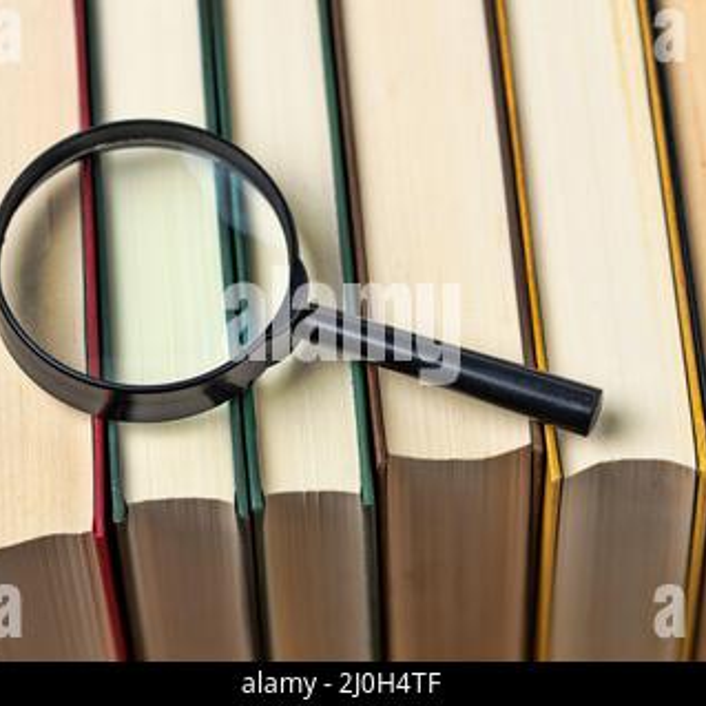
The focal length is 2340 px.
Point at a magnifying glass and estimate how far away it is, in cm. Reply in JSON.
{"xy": [198, 288], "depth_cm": 57.1}
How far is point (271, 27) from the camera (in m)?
0.598
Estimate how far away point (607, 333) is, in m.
0.569
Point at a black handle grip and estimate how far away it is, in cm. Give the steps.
Location: (459, 368)
Opposite edges: (304, 319), (598, 414)
Size in the image = √((598 − 304)² + (414 − 319)²) = 309 px
True size ≈ 7.3 cm
Depth = focal length × true size / size in the image = 2340 × 7.3 / 309 = 55.3 cm
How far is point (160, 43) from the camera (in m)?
0.596
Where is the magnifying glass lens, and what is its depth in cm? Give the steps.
Location: (147, 264)
Opposite edges: (1, 268), (288, 260)
Size in the image = √((288 − 1)² + (268 − 260)²) = 287 px
True size ≈ 7.0 cm
Depth = focal length × true size / size in the image = 2340 × 7.0 / 287 = 57.1 cm
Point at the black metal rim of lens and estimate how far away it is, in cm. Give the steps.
Location: (175, 390)
Opposite edges: (116, 122), (171, 419)
Size in the image = √((171 − 116)² + (419 − 122)²) = 302 px
True size ≈ 7.1 cm
Depth = focal length × true size / size in the image = 2340 × 7.1 / 302 = 55.0 cm
